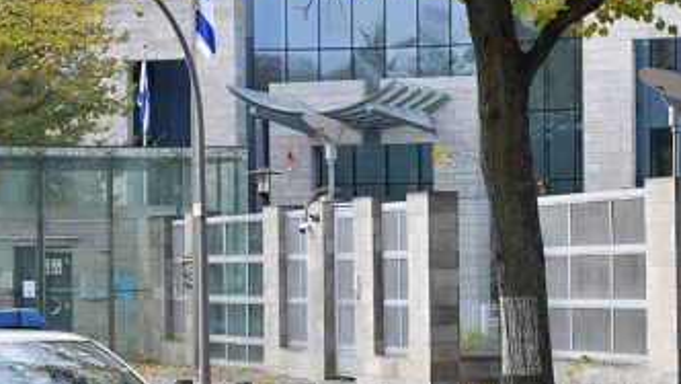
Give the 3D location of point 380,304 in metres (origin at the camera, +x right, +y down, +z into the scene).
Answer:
(0.60, 1.69, 31.12)

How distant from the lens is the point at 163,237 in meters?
40.5

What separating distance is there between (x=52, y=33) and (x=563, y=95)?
116 feet

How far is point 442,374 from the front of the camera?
29.1 metres

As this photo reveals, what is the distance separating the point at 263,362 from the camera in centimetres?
3667

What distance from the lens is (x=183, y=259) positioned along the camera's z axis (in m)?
39.9

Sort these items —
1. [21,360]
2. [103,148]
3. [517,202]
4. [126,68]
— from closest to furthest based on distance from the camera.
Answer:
1. [21,360]
2. [517,202]
3. [103,148]
4. [126,68]

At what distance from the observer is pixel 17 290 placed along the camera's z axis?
129 feet

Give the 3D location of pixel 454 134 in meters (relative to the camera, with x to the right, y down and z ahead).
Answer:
(3.68, -1.85, 67.07)

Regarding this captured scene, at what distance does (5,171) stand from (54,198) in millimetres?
1099

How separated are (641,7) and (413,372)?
810 cm

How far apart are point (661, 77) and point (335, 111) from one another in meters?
35.4

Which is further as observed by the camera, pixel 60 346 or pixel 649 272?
pixel 649 272

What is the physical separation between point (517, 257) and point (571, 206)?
5.33 meters

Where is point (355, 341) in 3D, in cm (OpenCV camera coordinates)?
(24, 232, 3202)

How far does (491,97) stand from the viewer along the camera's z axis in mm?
23188

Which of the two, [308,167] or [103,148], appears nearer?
[103,148]

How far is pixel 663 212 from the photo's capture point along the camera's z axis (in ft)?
85.1

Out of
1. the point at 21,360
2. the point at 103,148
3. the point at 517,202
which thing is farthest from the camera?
the point at 103,148

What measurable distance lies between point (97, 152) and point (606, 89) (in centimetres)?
2858

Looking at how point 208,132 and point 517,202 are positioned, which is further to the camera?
point 208,132

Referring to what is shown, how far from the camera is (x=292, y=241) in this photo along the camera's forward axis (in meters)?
35.5

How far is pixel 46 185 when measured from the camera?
130 feet
